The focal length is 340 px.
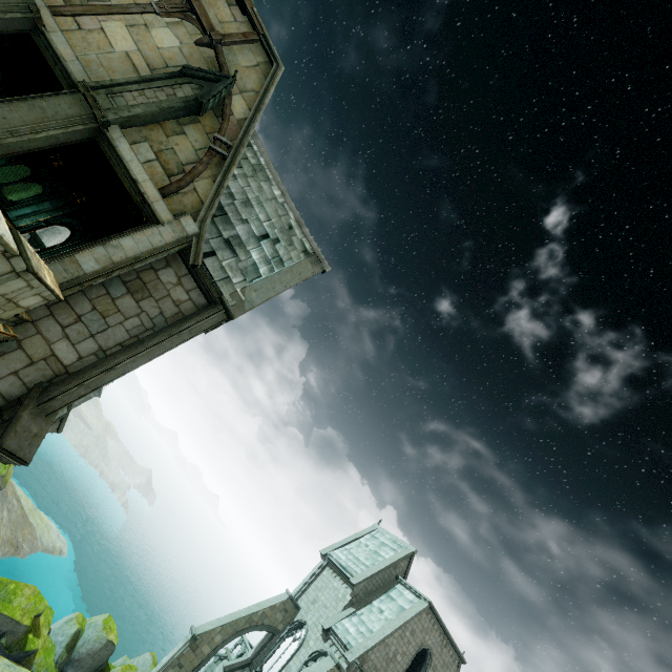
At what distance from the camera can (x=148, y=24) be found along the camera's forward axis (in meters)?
9.49

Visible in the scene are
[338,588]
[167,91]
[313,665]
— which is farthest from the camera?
[338,588]

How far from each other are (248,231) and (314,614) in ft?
92.0

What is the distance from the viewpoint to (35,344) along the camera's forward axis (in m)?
7.84

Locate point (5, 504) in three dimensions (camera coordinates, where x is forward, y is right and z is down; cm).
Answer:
(3597, -3535, 1804)

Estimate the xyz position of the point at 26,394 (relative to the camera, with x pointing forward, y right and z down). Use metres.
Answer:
(7.66, -7.05, 1.33)

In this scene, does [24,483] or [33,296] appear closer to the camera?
[33,296]

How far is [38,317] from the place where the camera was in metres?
7.91

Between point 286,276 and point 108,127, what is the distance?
6.28 m

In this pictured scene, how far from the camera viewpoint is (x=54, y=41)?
8109 mm

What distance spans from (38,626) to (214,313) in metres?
23.0

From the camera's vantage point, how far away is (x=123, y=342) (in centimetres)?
873

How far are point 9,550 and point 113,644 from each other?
84.2 feet

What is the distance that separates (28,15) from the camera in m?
7.71

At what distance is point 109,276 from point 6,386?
326 cm

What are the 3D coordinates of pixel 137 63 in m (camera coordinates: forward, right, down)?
(9.24, -5.47, -7.49)

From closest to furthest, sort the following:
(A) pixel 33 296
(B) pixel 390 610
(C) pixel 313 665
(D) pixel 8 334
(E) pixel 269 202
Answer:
(A) pixel 33 296 < (D) pixel 8 334 < (E) pixel 269 202 < (C) pixel 313 665 < (B) pixel 390 610

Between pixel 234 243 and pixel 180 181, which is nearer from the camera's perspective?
pixel 180 181

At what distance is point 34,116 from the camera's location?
7547 mm

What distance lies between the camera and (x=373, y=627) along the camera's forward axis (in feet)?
75.2

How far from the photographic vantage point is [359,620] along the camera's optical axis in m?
23.7

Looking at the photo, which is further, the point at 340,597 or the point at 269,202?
the point at 340,597

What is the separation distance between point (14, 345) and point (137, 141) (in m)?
5.99
